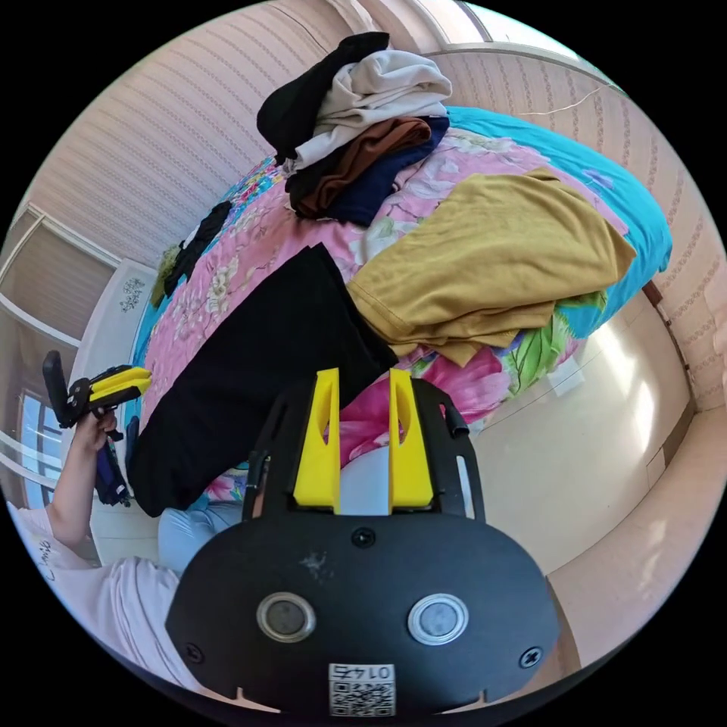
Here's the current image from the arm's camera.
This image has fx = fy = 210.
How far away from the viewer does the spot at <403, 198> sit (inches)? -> Close to 10.1 in.
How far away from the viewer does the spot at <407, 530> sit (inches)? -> Close to 1.8 in.
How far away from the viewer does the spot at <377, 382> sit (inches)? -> Close to 8.9 in.
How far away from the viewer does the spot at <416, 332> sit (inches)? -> Close to 7.5 in.
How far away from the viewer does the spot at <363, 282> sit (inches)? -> Close to 8.5 in.
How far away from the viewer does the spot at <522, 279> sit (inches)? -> Close to 5.9 in.
